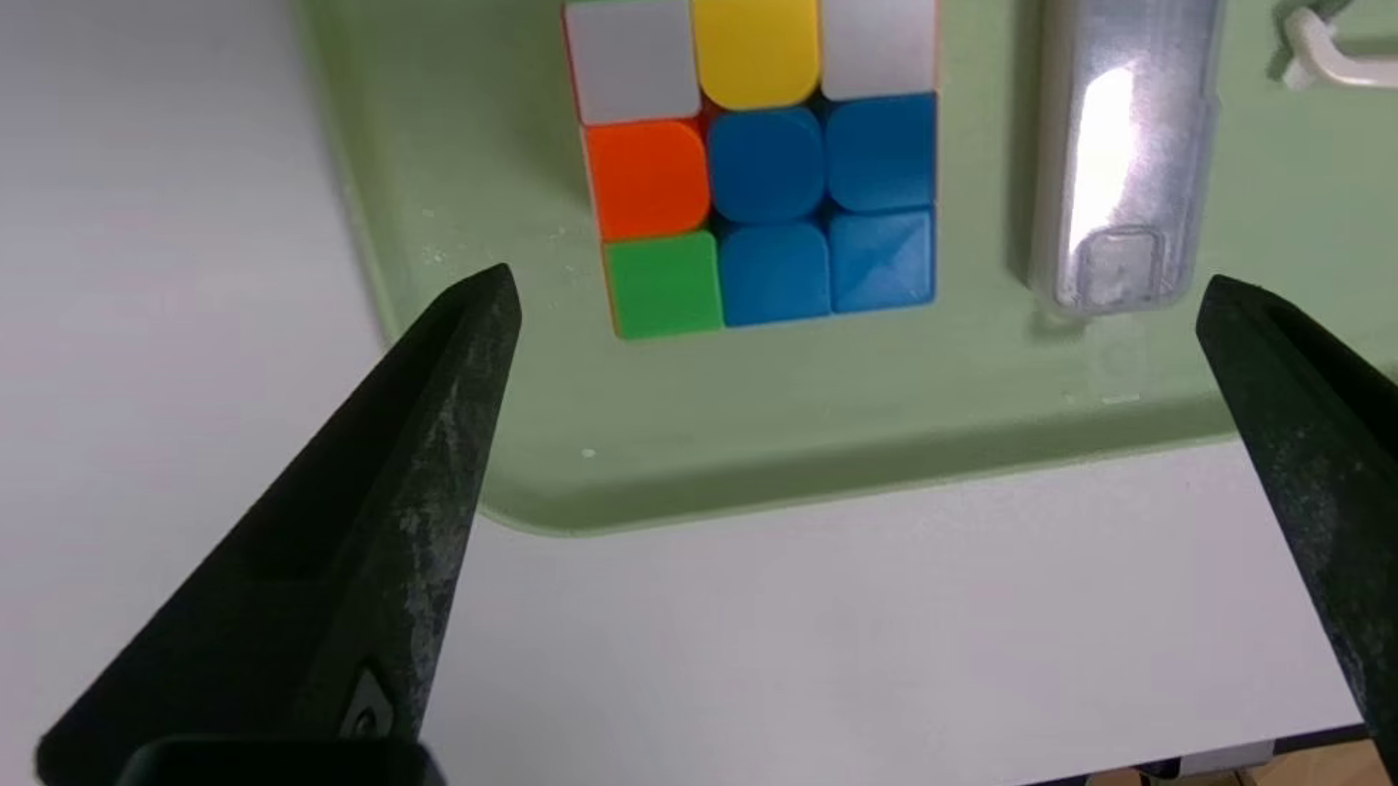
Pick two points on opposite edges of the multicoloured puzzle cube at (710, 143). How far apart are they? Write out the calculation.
Physical span ≈ 5.4 cm
Edges: (586, 158), (936, 117)
Span in the image = √((936 − 586)² + (158 − 117)²) = 352 px
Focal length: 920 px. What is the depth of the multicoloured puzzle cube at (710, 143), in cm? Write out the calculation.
Distance from the camera = focal length × physical span / span in the image = 920 × 5.4 / 352 = 14.1 cm
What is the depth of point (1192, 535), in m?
0.268
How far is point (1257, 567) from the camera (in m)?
0.278
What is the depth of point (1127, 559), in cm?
26.9
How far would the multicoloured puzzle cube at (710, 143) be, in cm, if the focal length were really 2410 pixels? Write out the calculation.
Distance from the camera = focal length × physical span / span in the image = 2410 × 5.4 / 352 = 37.0 cm
